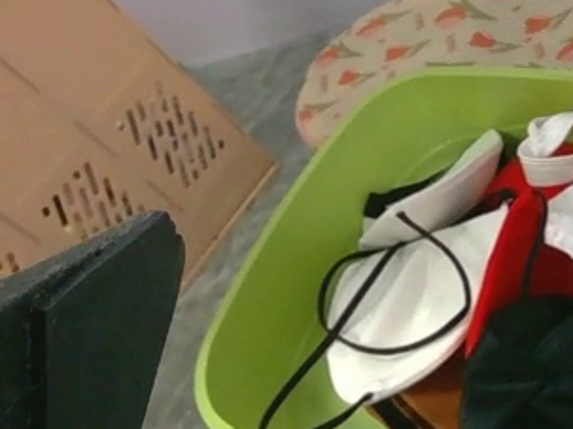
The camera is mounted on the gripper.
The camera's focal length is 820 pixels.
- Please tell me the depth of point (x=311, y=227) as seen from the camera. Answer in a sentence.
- Point (x=311, y=227) lies at roughly 57.5 centimeters from the camera.
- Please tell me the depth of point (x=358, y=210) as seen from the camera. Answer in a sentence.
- Point (x=358, y=210) lies at roughly 59.1 centimeters from the camera.
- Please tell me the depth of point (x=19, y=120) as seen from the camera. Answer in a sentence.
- Point (x=19, y=120) lies at roughly 62.1 centimeters from the camera.
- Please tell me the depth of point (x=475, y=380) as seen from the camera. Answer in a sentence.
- Point (x=475, y=380) lies at roughly 35.7 centimeters from the camera.
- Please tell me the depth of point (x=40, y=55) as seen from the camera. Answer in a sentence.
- Point (x=40, y=55) lies at roughly 61.8 centimeters from the camera.
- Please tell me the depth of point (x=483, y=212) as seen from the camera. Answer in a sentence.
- Point (x=483, y=212) lies at roughly 47.1 centimeters from the camera.
